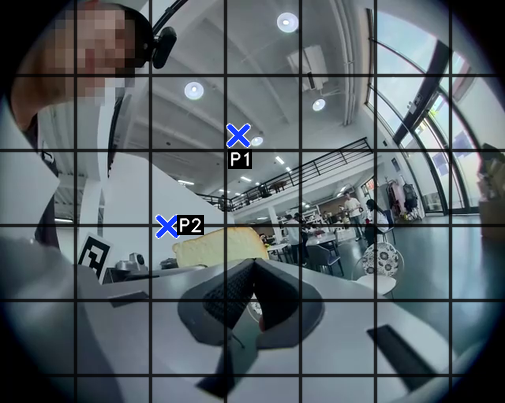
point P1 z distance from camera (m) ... 5.6
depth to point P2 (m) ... 2.4
